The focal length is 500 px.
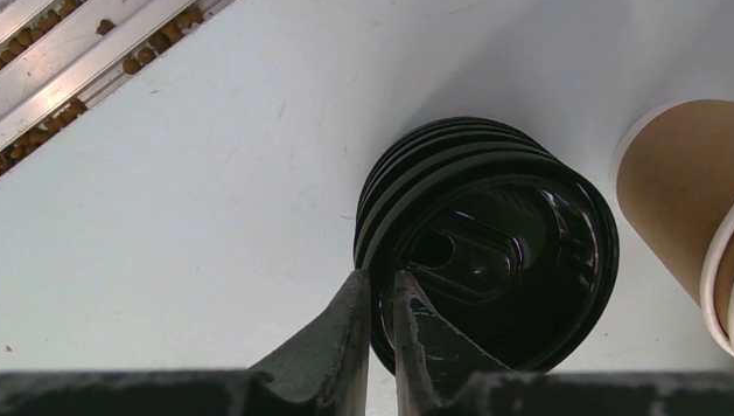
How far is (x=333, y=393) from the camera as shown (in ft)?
0.21

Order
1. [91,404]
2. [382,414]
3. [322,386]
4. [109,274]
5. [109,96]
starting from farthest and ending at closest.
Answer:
[382,414] > [109,274] > [109,96] > [322,386] > [91,404]

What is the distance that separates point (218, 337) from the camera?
0.26 m

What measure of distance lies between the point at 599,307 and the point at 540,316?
0.068ft

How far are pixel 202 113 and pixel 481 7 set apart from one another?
124 mm

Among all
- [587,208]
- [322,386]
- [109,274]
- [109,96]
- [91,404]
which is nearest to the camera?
[91,404]

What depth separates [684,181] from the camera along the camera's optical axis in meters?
0.17

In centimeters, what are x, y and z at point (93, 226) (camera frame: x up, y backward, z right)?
(-0.8, -23.3, -12.5)

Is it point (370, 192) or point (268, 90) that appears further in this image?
point (268, 90)

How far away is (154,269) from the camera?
9.56 inches

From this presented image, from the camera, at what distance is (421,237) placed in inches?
6.51

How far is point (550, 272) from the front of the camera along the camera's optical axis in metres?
0.18

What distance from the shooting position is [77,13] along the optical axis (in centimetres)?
23.3

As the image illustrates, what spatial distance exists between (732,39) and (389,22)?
149 millimetres

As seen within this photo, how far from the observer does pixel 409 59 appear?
21.1cm

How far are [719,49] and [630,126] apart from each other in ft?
0.16

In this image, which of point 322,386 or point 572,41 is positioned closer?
point 322,386

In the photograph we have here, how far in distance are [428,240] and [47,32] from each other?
0.20 meters

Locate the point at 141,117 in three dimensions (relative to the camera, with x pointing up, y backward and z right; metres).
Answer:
(0.038, -0.215, -0.095)

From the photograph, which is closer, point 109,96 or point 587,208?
point 587,208

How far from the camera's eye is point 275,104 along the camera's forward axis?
0.21m

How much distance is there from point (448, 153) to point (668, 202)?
88mm

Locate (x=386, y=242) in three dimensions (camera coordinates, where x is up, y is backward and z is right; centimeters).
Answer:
(-1.1, -15.5, 0.6)
